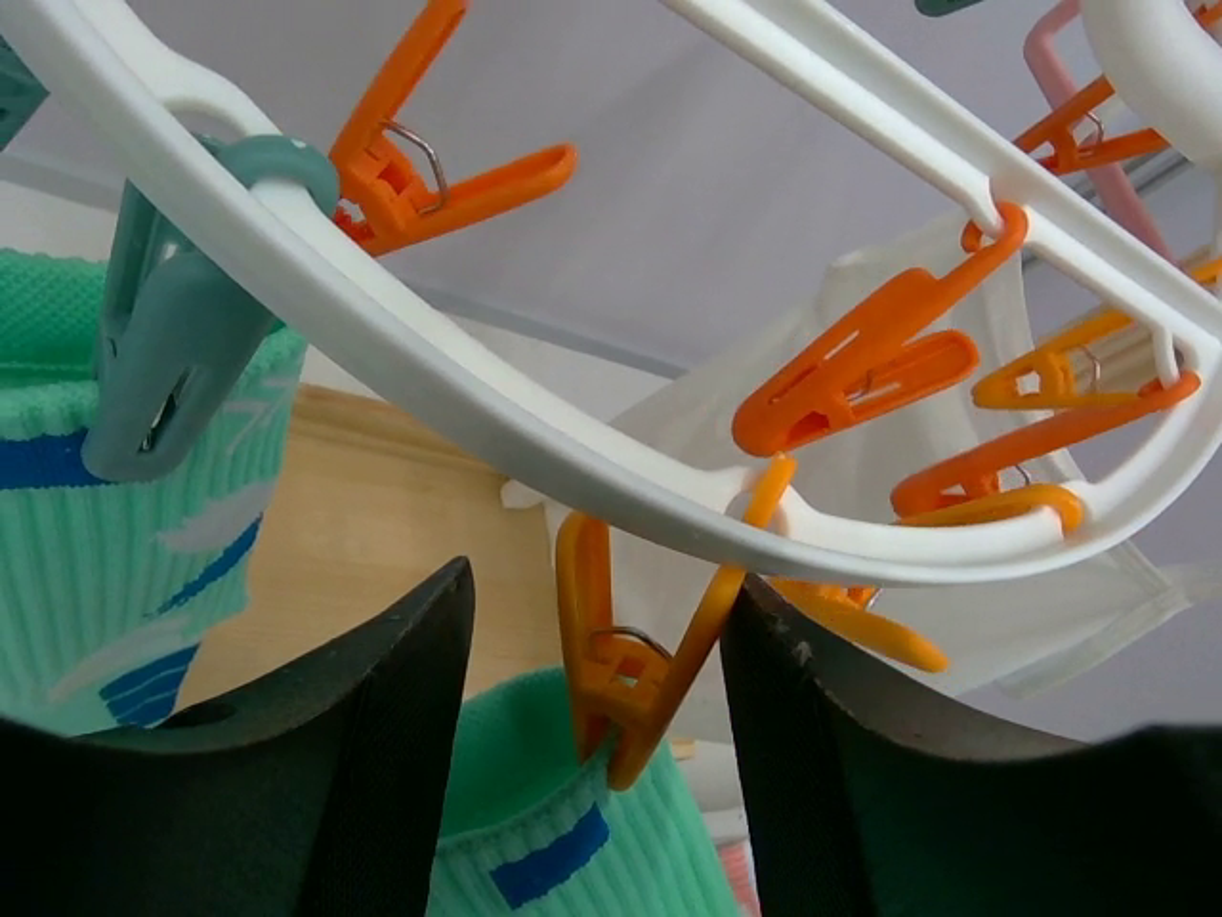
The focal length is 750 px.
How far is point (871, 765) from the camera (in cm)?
6.2
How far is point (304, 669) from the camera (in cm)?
8.8
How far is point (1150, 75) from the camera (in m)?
0.179
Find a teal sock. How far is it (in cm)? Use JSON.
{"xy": [541, 841], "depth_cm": 15.5}
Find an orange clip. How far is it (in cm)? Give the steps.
Location: (863, 371)
Endpoints: (863, 303), (926, 394)
Span in the image = sqrt((926 - 863)^2 + (394 - 303)^2) = 111 px
Physical span ≈ 2.4 cm
Depth = focal length * physical span / span in the image = 750 * 2.4 / 111 = 16.2 cm
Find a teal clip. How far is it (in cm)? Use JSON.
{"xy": [180, 333], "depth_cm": 9.7}
